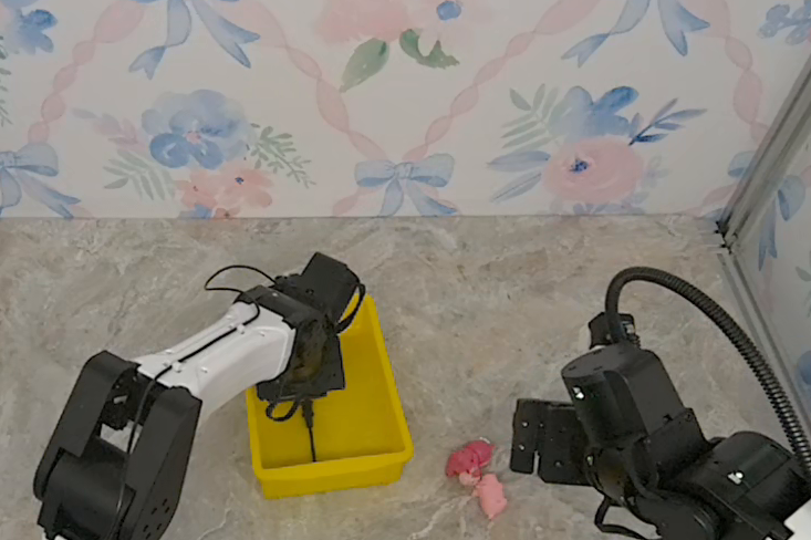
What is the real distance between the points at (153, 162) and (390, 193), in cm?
34.8
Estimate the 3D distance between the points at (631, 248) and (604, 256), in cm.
4.6
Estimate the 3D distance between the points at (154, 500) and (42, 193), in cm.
76.2
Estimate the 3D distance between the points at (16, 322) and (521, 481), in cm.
68.4
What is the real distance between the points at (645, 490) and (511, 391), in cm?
49.2
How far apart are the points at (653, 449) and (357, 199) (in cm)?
73.5
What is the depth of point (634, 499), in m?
0.590
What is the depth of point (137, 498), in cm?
57.6
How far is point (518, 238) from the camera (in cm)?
121.3
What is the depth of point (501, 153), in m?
1.167
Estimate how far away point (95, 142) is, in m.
1.149
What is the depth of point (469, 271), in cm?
117.8
